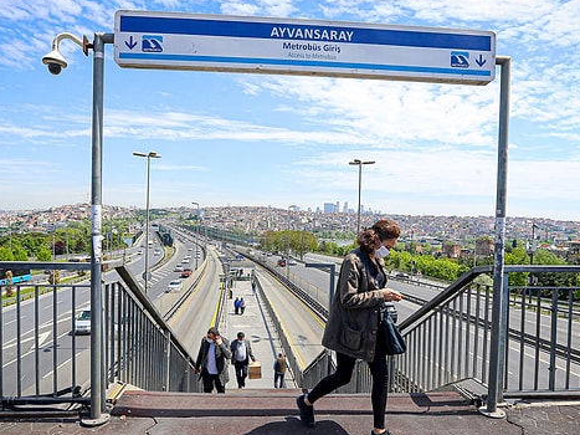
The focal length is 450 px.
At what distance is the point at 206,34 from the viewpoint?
12.2 ft

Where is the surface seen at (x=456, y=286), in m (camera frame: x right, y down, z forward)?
(1.65, 0.69, 4.47)

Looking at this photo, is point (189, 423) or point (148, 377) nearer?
point (189, 423)

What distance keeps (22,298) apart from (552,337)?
501 cm

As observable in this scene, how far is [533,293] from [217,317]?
3689 cm

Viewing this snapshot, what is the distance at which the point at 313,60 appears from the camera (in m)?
3.80

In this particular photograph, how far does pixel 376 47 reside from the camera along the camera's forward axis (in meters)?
3.85

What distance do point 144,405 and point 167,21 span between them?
3.25 meters

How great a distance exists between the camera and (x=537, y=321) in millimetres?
4148

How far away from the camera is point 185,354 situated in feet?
28.3

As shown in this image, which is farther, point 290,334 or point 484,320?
point 290,334

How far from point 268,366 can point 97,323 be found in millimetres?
23123

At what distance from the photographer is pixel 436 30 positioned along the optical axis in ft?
13.0

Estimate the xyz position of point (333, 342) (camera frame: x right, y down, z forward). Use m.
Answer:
(0.33, 0.95, 3.39)

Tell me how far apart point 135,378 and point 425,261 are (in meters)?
76.8

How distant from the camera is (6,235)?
76116 millimetres

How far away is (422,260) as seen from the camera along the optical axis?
79677 millimetres

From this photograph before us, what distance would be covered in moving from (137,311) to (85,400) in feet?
4.29

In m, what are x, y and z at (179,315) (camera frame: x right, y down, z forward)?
(-9.40, 8.33, 38.20)

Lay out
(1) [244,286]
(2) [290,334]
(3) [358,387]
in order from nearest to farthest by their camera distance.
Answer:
(3) [358,387] → (2) [290,334] → (1) [244,286]

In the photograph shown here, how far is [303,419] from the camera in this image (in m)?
3.62

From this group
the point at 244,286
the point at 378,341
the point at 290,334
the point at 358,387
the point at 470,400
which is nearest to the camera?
the point at 378,341

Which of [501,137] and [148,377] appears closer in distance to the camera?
[501,137]
